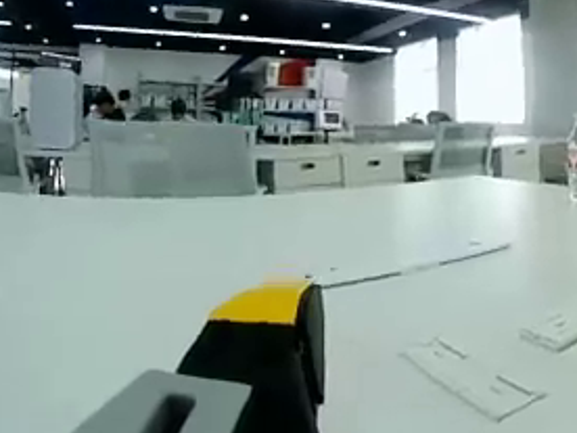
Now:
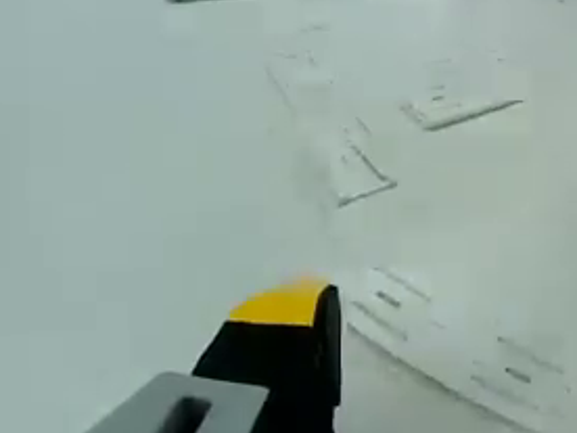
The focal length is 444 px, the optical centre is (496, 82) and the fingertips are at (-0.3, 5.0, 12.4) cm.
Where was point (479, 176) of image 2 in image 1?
out of view
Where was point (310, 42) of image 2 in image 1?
[430, 310]
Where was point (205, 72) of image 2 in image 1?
[342, 343]
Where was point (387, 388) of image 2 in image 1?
out of view
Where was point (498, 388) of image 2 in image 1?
out of view
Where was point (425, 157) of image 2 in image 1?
[564, 371]
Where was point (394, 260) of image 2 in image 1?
out of view
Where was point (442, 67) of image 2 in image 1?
[555, 300]
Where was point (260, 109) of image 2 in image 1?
[402, 365]
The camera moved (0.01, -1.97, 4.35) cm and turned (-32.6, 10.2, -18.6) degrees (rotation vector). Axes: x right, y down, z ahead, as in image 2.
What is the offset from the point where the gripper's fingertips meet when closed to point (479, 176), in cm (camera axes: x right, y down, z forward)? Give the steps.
Same point in image 1: out of view, so can't triangulate
Depth by eye ~ 26.1 cm
Right of the camera = (x - centre x) * depth / focal length = (479 - 496) * 26.1 / 444 = -1.0 cm
Down from the camera = (y - centre y) * depth / focal length = (176 - 82) * 26.1 / 444 = 5.5 cm
From the fingertips = (right, down, depth) - fingertips = (-1.0, 5.5, 26.1) - (-0.3, 5.0, 12.4) = (-0.7, 0.5, 13.7) cm
Would closing now pinch that exact spot? no
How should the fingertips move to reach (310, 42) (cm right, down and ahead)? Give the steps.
Same point in image 1: (430, 310)
Lens distortion: too large to triangulate
Depth by eye ~ 33.3 cm
Right of the camera ~ -14.9 cm
Down from the camera ~ -3.2 cm
From the fingertips = (right, down, depth) - fingertips = (-14.9, -3.2, 33.3) - (-0.3, 5.0, 12.4) = (-14.6, -8.2, 20.9) cm
Would closing now pinch that exact spot? no
